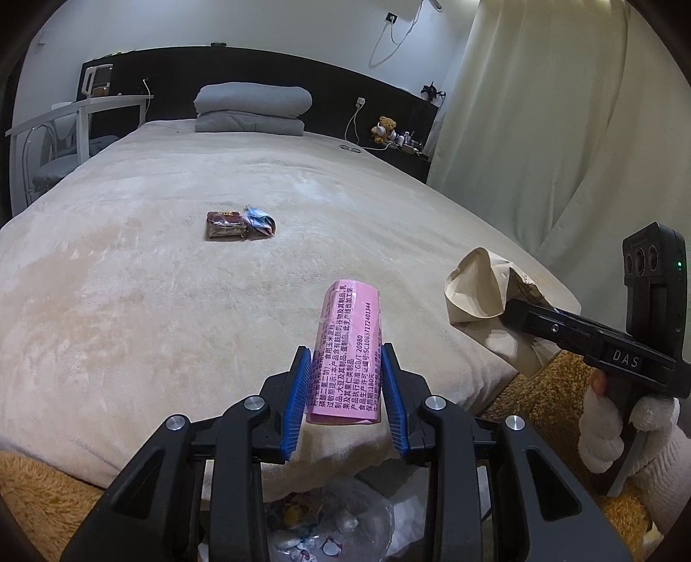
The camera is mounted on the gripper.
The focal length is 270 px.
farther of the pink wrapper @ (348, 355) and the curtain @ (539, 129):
The curtain
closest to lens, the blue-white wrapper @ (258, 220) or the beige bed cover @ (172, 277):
The beige bed cover
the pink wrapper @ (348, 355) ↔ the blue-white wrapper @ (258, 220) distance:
289 millimetres
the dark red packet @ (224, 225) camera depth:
314 millimetres
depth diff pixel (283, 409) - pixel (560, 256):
-944 millimetres
